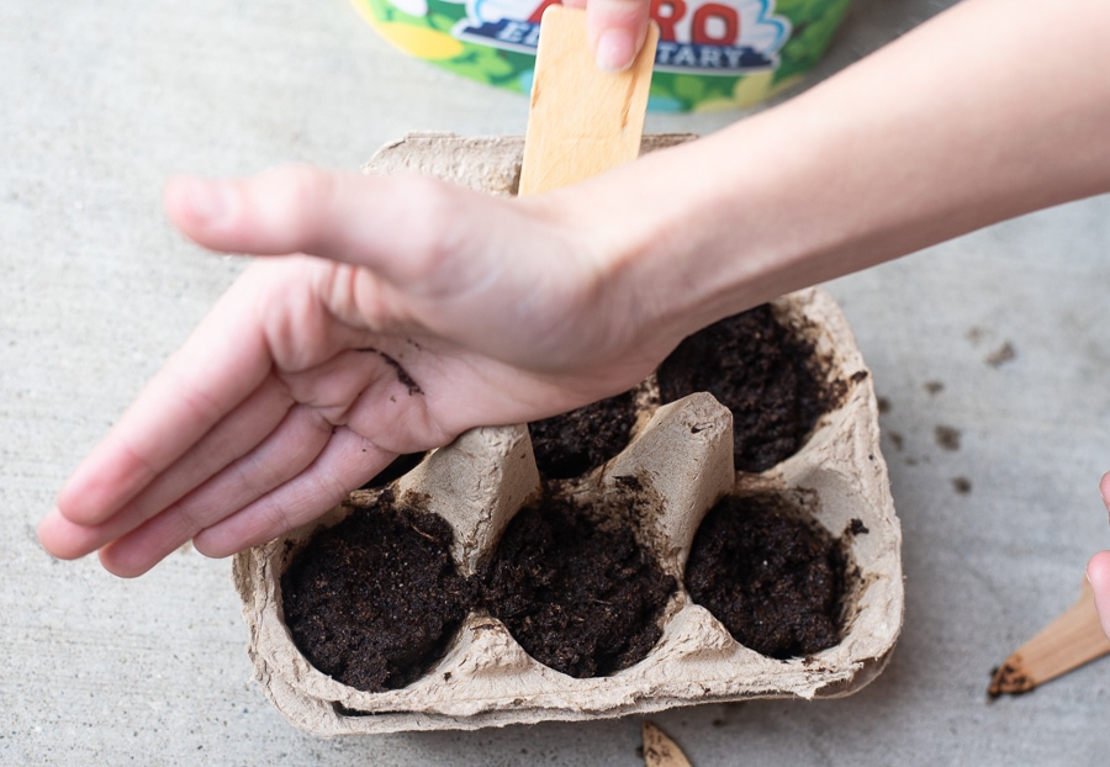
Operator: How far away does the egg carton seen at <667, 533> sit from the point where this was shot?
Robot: 30.7 centimetres
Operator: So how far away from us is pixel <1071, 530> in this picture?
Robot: 38.4 centimetres
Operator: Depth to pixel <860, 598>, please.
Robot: 31.7 centimetres
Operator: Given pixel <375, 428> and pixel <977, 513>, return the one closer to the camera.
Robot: pixel <375, 428>
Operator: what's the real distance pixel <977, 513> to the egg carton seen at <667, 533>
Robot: 12.2 centimetres
